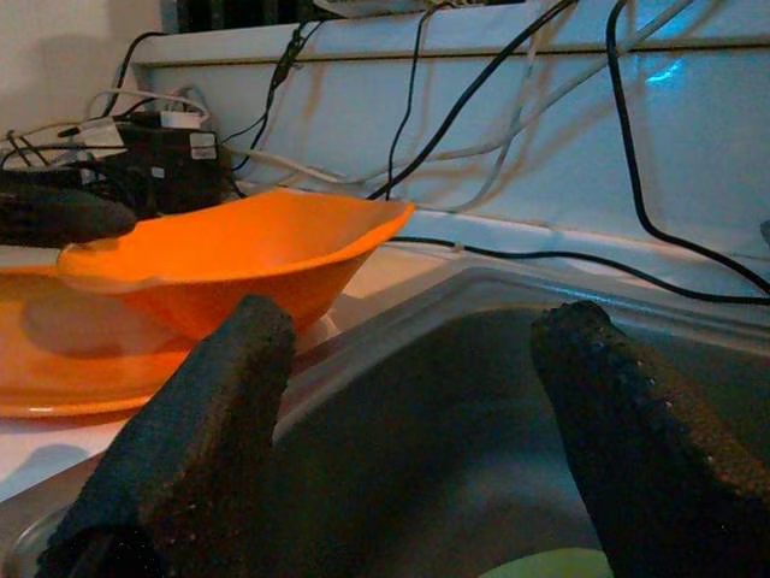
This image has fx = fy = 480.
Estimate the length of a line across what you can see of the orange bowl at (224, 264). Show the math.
True span ≈ 14.5 cm
Opposite edges: (65, 280), (370, 251)
Span in pixels = √((370 − 65)² + (280 − 251)²) = 306 px
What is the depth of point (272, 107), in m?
0.667
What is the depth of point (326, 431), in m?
0.257
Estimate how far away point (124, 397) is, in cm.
20.8
